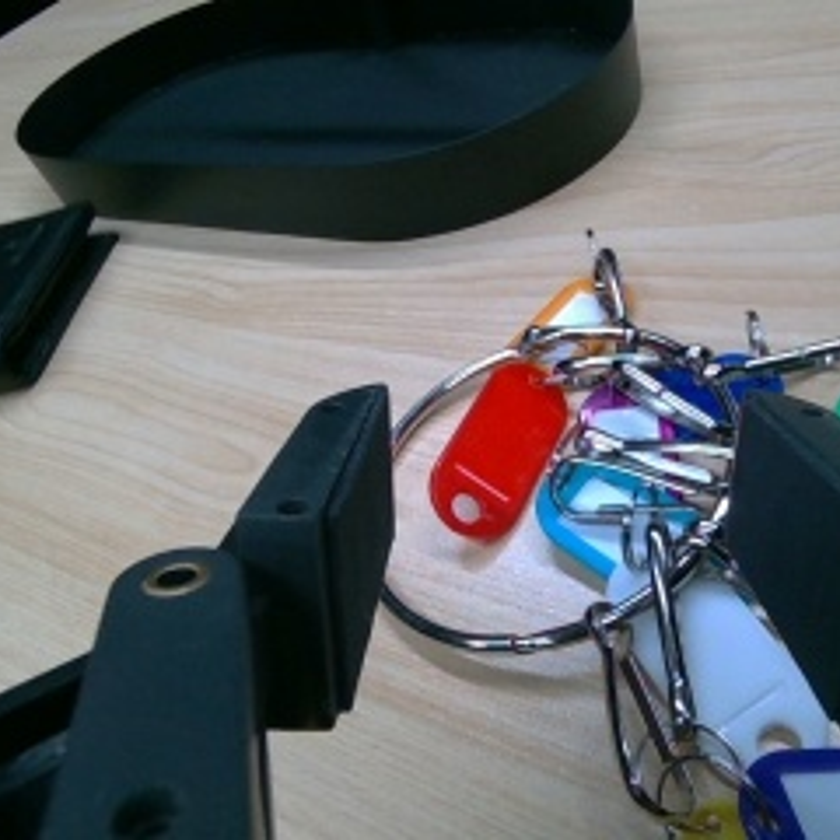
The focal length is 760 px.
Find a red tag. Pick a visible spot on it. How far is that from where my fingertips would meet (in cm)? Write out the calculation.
Where the fingertips would meet: pixel (559, 464), depth: about 11.2 cm
Red tag: pixel (491, 463), depth: about 17.0 cm
Forward = object depth - fingertip depth = 17.0 - 11.2 = 5.8 cm
Right of the fingertips: about -1.0 cm
Down from the fingertips: about 0.3 cm
Straight-line distance = sqrt(forward^2 + right^2 + down^2) = sqrt(5.8^2 + (-1.0)^2 + 0.3^2) = 5.9 cm
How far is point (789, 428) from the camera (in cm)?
8.9
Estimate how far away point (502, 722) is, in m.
0.143
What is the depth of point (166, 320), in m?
0.263
